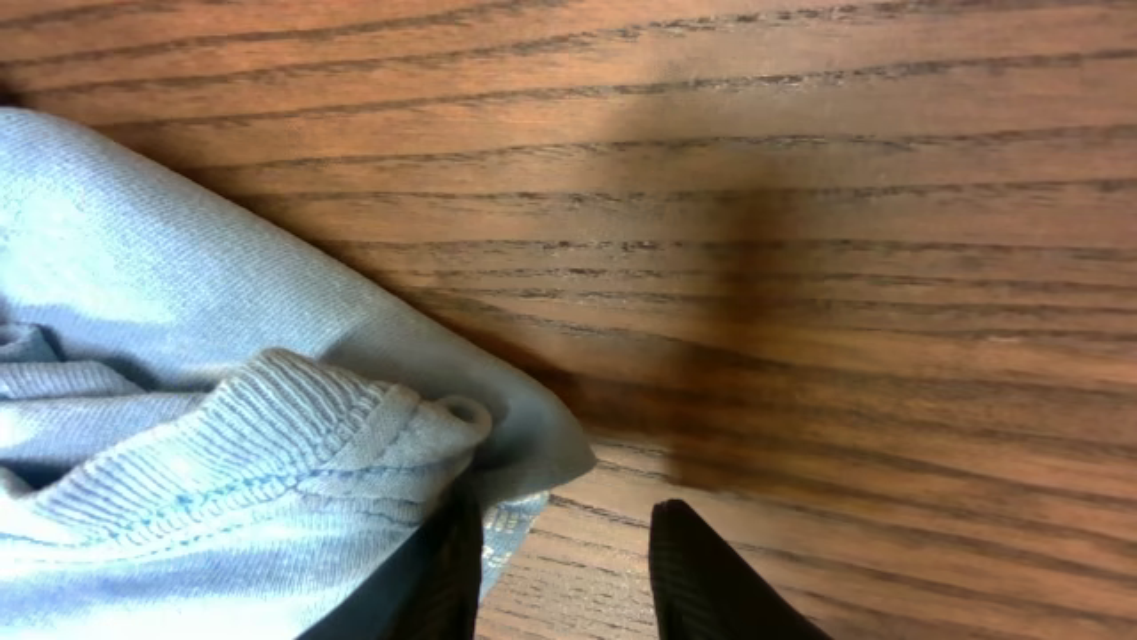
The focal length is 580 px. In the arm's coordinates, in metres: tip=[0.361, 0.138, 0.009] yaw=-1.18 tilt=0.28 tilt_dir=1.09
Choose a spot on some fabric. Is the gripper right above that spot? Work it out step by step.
Fabric: at (231, 452)
Spot straight below the gripper: (576, 486)
Offset right in the picture ≈ -0.046 m
Offset up in the picture ≈ 0.018 m
Picture right, in the arm's axes = (cos(yaw), sin(yaw)) = (cos(-1.18), sin(-1.18)) = (0.381, -0.925)
Picture up, in the arm's axes = (-sin(yaw), cos(yaw)) = (0.925, 0.381)
Move = offset right × picture right + offset up × picture up = -0.046 × (0.381, -0.925) + 0.018 × (0.925, 0.381) = (-0.001, 0.049) m
New position = tip + move = (0.361, 0.138) + (-0.001, 0.049) = (0.360, 0.187) m
Length of the move = √((-0.001)² + 0.049²) = 0.049 m
Lined up (within 0.02 m)? 0.049 ≥ 0.02, so no
